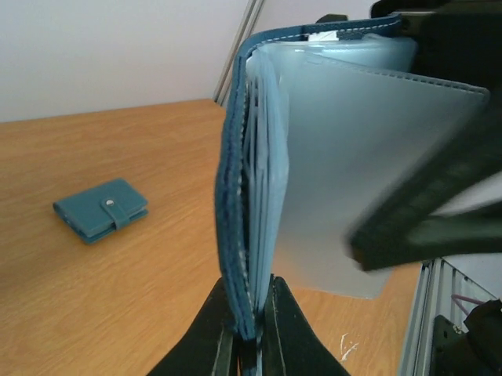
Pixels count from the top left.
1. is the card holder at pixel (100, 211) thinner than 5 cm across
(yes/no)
No
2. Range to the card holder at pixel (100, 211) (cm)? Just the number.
41
